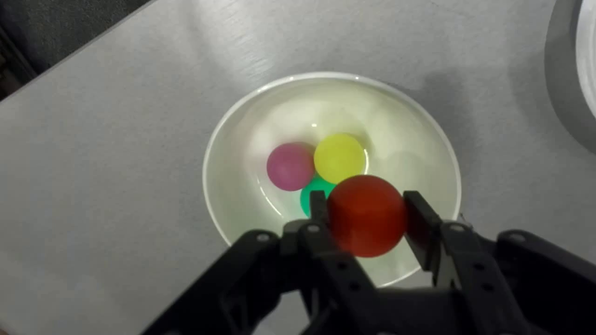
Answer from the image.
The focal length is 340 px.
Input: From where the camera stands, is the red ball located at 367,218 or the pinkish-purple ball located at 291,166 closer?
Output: red ball
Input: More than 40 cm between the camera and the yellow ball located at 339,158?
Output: No.
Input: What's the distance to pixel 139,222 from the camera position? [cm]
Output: 38.5
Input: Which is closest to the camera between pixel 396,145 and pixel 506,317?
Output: pixel 506,317
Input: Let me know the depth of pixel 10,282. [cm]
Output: 47.4
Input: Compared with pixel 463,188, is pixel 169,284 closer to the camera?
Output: No.
